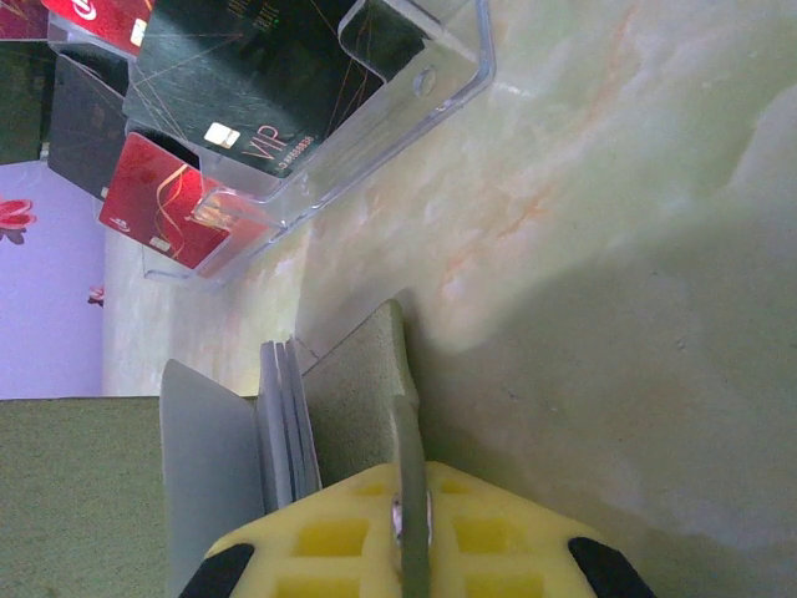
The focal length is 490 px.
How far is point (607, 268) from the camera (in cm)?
7.8
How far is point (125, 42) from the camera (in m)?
0.143
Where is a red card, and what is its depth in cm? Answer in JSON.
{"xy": [156, 192], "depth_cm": 18.4}
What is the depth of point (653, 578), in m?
0.069
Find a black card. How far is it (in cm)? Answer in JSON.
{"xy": [250, 80], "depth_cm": 13.0}
